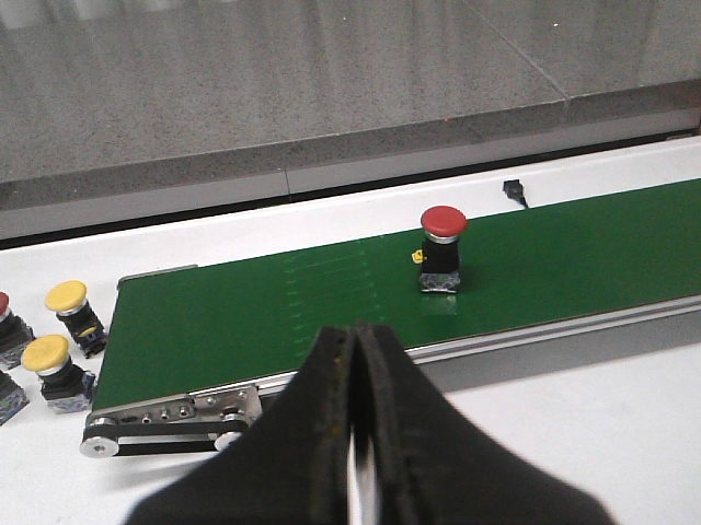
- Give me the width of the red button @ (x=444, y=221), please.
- 3.8 cm
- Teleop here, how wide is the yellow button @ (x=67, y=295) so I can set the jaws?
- 3.7 cm
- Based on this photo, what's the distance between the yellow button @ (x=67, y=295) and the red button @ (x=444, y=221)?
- 36.0 cm
